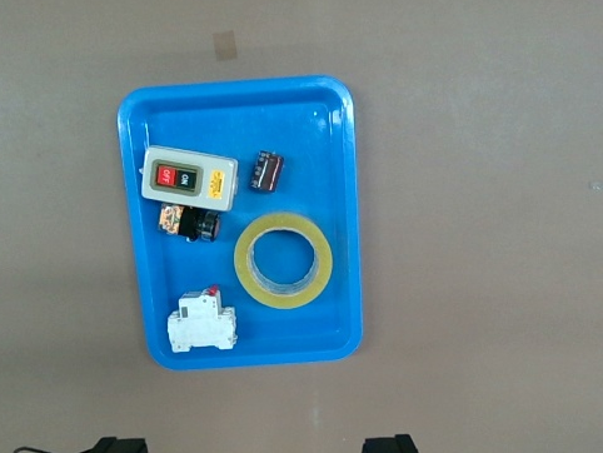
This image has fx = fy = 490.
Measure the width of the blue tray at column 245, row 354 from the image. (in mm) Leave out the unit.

263

